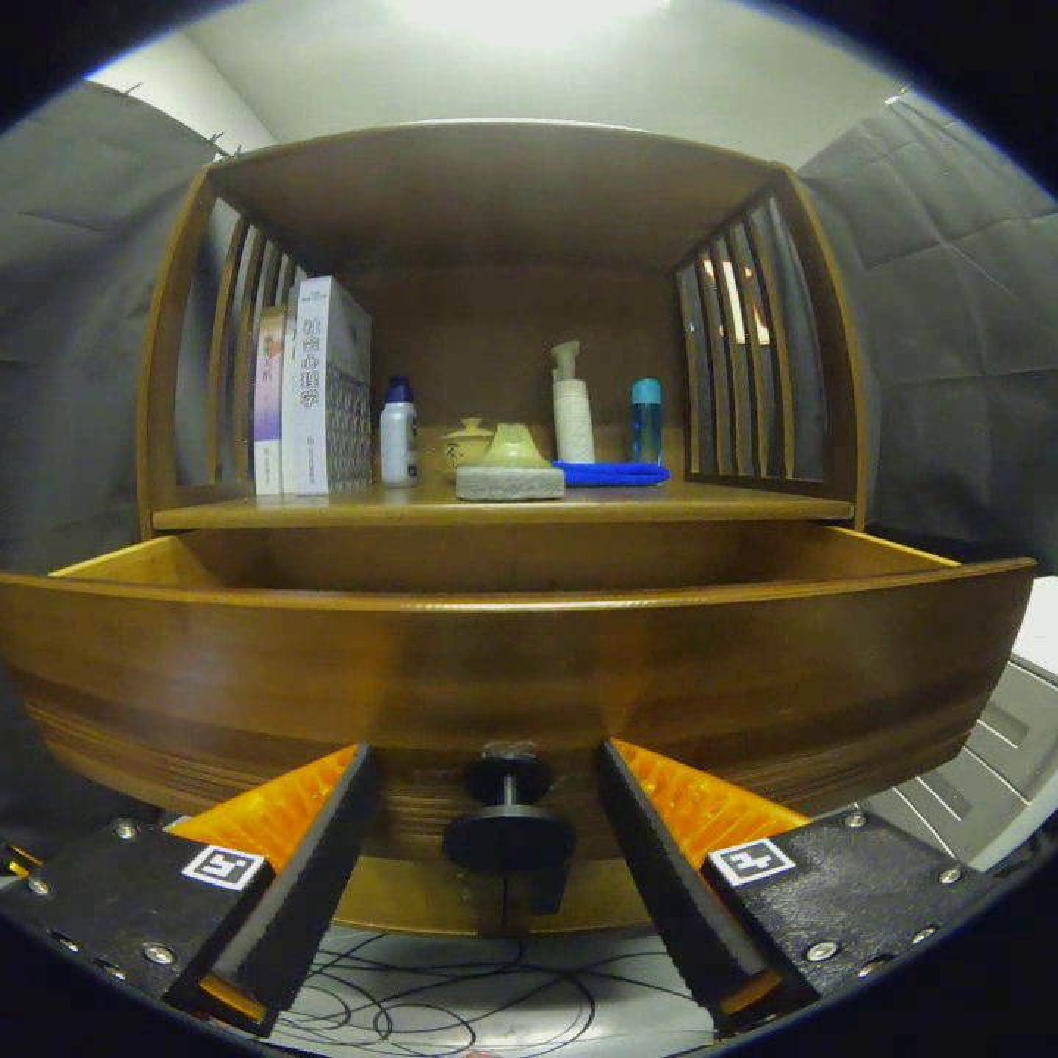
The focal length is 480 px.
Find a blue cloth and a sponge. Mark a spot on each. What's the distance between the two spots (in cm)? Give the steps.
Blue cloth: at (591, 475), depth: about 46.1 cm
Sponge: at (487, 482), depth: about 30.6 cm
Offset in the image plane: about 10.9 cm
Depth offset = 46.1 - 30.6 = 15.5 cm
Straight-line distance = sqrt(offset in the image plane^2 + depth offset^2) = sqrt(10.9^2 + 15.5^2) = 18.9 cm
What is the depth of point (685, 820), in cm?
9.0
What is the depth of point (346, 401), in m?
0.47
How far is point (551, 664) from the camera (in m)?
0.14
